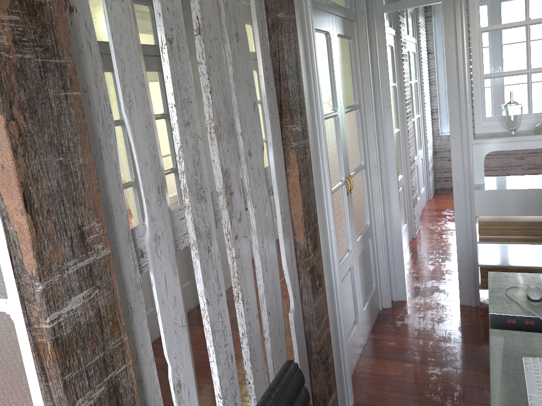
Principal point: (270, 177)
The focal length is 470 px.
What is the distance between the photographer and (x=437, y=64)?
22.2 feet

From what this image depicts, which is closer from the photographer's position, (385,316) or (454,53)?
(454,53)

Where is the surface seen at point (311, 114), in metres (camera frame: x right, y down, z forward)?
(0.19, -0.29, 2.16)

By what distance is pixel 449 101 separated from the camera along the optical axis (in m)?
3.18

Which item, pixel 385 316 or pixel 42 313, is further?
pixel 385 316

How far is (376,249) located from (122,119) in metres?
2.03

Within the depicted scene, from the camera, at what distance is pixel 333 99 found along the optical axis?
2696 mm

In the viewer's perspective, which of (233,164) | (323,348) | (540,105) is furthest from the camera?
(540,105)

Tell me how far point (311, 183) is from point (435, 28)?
547cm

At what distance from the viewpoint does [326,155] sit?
7.43ft

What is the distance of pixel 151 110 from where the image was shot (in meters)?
1.20

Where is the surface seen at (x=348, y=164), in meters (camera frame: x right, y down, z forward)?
(0.47, -0.07, 2.87)

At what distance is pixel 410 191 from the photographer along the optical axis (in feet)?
16.0

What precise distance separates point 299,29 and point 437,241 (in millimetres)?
3390

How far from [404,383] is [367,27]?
2243 millimetres

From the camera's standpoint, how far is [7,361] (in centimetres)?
142

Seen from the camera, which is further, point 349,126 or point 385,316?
point 385,316

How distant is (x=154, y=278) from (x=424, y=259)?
3642mm

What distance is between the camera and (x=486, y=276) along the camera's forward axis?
3.34 m

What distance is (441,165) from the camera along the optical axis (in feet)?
22.6

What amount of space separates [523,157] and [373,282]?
13.9 ft

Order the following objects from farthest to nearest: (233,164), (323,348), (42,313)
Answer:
1. (323,348)
2. (233,164)
3. (42,313)

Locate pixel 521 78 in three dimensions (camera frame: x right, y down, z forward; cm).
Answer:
(176, -69, 329)
